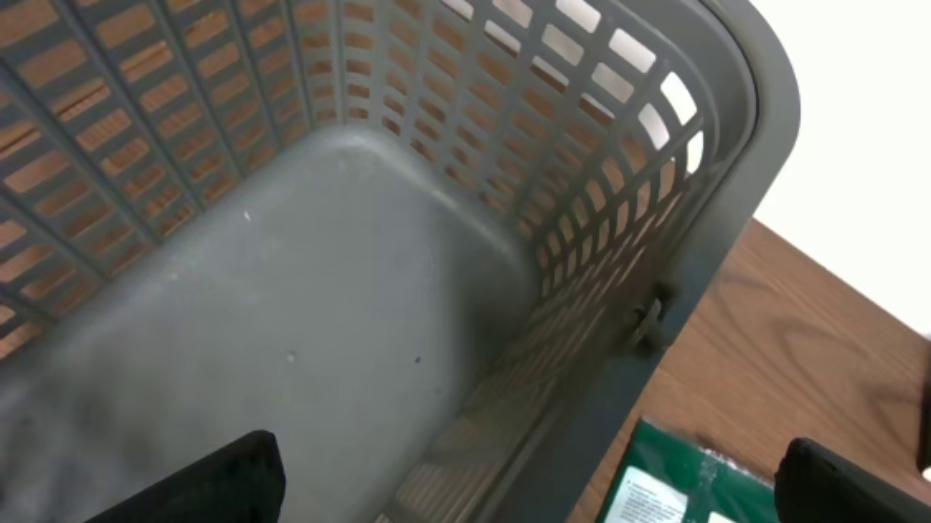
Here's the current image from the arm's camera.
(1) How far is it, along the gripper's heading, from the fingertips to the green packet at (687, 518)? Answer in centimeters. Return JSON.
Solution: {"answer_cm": 21.1}
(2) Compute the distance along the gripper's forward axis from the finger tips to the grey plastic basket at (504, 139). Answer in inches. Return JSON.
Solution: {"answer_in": 12.2}
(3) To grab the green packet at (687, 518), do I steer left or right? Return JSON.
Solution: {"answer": "right"}
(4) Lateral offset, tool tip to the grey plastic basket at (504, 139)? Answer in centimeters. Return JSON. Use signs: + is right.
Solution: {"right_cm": -2.0}
